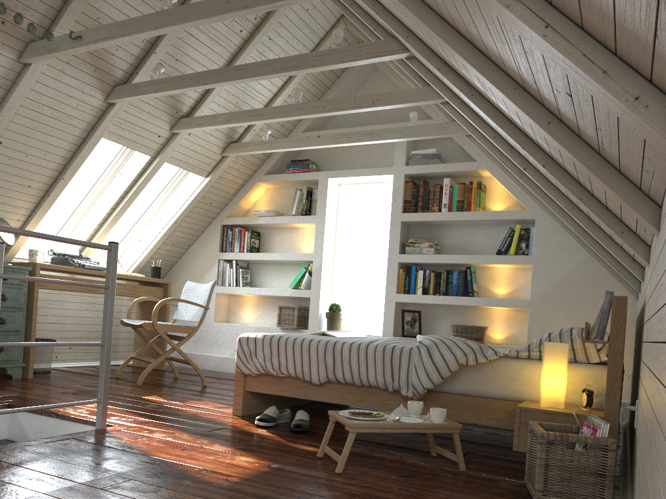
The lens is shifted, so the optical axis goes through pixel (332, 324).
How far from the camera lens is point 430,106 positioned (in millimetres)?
4539

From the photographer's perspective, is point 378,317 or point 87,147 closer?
point 87,147

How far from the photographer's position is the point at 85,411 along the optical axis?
9.50ft

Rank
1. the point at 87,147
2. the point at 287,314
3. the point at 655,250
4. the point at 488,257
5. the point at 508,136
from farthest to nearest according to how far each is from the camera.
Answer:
the point at 287,314, the point at 488,257, the point at 87,147, the point at 508,136, the point at 655,250

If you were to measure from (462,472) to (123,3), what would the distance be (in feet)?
10.4

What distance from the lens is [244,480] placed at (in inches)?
74.4

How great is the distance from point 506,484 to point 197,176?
153 inches

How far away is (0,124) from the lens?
3.40 m

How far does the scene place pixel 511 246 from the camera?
442cm

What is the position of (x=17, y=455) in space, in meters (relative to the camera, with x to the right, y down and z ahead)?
(-1.10, 0.46, 1.99)

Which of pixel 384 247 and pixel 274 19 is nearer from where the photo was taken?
pixel 274 19

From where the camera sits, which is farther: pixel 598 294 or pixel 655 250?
pixel 598 294

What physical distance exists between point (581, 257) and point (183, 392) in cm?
290

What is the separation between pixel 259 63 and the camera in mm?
3183

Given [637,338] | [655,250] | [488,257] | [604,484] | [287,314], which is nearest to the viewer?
[655,250]

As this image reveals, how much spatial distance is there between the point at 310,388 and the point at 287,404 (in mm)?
634

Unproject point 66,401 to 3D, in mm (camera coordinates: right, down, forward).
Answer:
(-1471, 428, 3160)

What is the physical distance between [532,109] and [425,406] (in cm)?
152

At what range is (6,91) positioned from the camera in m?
3.30

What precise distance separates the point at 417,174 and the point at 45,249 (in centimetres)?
311

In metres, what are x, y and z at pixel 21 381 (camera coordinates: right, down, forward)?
(-2.06, 0.38, 3.79)

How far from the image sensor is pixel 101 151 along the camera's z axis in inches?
173

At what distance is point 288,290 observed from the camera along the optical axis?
5093 mm
